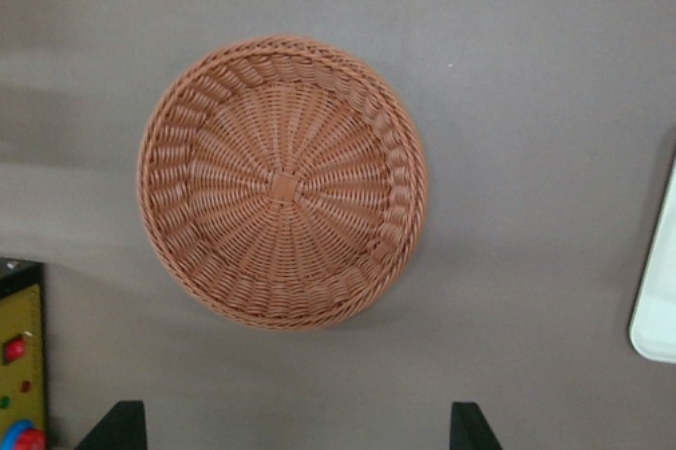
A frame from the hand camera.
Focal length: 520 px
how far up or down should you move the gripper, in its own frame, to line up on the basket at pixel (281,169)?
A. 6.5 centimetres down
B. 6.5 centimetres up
B
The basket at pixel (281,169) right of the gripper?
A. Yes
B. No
B
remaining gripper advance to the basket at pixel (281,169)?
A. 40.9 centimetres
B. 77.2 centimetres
A
